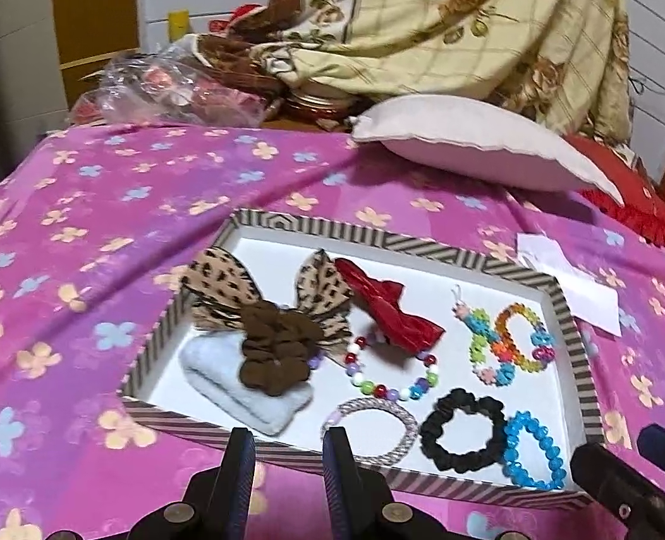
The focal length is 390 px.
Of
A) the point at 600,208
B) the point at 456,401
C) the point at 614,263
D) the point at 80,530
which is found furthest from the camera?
the point at 600,208

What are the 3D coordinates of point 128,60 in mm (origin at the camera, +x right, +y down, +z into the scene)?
(-435, -500, 703)

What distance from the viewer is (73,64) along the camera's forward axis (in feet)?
3.182

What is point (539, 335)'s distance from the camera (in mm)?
330

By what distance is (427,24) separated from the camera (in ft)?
2.527

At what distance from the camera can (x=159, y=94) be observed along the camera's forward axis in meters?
0.789

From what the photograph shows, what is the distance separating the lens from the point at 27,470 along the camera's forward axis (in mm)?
178

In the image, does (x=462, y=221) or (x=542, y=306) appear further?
(x=462, y=221)

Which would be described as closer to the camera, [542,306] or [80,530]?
[80,530]

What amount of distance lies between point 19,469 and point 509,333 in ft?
1.353

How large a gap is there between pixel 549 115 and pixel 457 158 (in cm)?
60.6

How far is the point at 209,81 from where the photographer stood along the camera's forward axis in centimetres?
77.4

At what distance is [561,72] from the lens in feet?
2.534

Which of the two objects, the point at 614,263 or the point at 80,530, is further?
the point at 614,263

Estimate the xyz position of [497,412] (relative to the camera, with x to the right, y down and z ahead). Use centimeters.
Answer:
(12.3, 9.8, 25.1)

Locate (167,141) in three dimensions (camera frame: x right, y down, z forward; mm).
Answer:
(-284, -241, 626)

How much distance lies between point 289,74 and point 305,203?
462 millimetres

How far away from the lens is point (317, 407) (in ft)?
0.826

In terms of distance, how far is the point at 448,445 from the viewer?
0.238m

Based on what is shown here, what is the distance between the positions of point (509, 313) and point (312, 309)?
0.636 feet

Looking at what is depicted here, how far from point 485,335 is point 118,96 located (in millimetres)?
791

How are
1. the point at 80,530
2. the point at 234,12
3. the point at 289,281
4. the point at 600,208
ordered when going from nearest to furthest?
the point at 80,530 < the point at 289,281 < the point at 600,208 < the point at 234,12

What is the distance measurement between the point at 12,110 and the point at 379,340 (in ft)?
5.548
